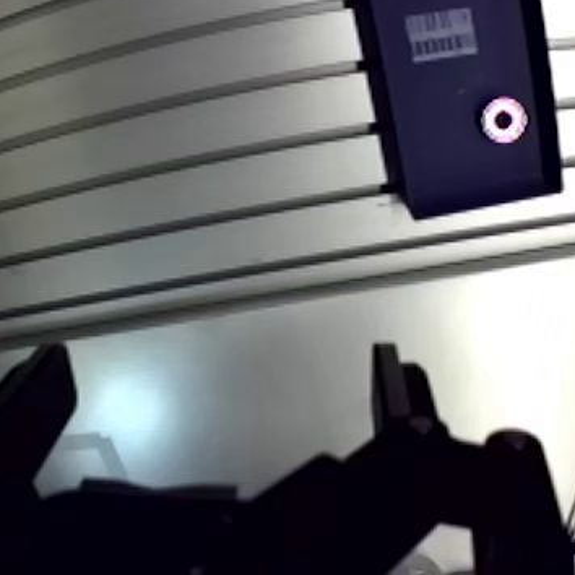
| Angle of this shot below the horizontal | 67 degrees |
